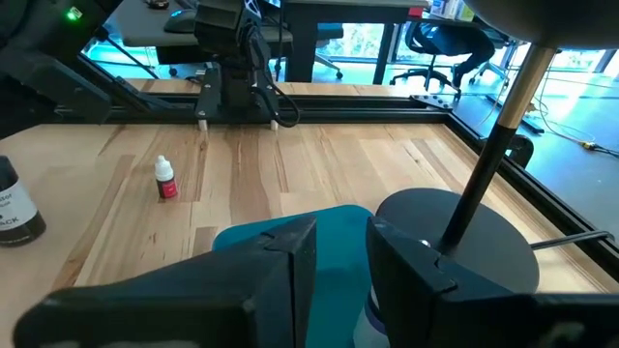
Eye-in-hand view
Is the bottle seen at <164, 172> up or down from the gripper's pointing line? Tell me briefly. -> You'd move down.
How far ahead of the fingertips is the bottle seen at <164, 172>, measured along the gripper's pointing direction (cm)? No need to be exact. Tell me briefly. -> Around 21 centimetres to go.
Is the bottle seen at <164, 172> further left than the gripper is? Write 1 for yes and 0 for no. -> 1
